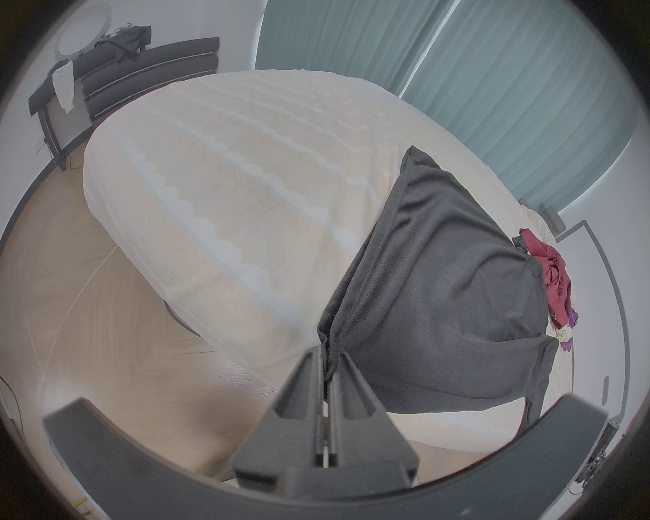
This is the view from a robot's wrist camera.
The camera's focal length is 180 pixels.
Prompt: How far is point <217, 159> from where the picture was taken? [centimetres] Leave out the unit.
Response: 14.5

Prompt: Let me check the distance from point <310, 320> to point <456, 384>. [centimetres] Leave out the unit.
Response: 16.2

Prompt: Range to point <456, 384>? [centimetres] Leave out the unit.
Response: 12.2

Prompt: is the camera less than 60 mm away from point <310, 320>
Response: Nope.

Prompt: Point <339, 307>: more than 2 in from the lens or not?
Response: Yep.

